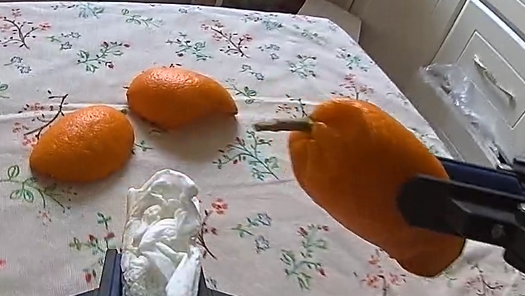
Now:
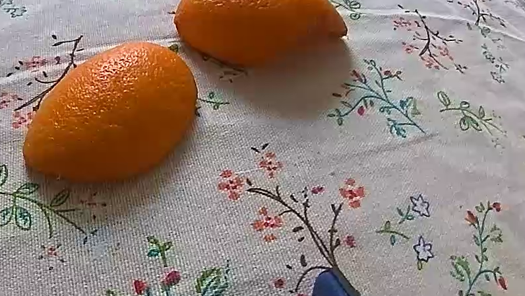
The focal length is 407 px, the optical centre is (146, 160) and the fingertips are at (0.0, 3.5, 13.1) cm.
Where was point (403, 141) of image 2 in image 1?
[261, 182]
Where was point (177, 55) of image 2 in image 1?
[125, 116]
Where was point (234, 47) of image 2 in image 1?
[160, 115]
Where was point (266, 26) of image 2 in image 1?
[182, 105]
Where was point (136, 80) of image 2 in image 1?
[101, 128]
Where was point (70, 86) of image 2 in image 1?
[64, 126]
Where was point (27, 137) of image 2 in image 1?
[33, 151]
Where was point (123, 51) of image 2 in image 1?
[94, 109]
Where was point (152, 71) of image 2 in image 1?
[110, 124]
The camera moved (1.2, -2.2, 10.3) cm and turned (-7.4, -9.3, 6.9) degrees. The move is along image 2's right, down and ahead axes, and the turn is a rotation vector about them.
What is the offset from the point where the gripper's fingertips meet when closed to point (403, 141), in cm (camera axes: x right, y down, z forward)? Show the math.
In image 1: (261, 182)
Lens distortion: too large to triangulate
Estimated depth ≈ 14.1 cm
Right of the camera ≈ 10.4 cm
Down from the camera ≈ -0.8 cm
Offset = (right, down, depth) - fingertips = (10.4, -0.8, 14.1) - (0.0, 3.5, 13.1) = (10.4, -4.3, 1.0) cm
Between the fingers? no
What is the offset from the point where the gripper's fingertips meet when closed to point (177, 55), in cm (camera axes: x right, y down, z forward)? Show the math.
In image 1: (125, 116)
Lens distortion: small
With the camera's turn undone = (125, 116) rotated by (7.4, 9.3, -6.9) degrees = (183, 60)
Disparity in x = 183 - 177 = 6 px, too small to triangulate
Estimated depth ≈ 15.5 cm
Right of the camera = (x - centre x) × depth / focal length = (177 - 146) × 15.5 / 407 = 1.2 cm
Down from the camera = (y - centre y) × depth / focal length = (55 - 160) × 15.5 / 407 = -4.0 cm
Offset = (right, down, depth) - fingertips = (1.2, -4.0, 15.5) - (0.0, 3.5, 13.1) = (1.2, -7.5, 2.4) cm
Between the fingers? no
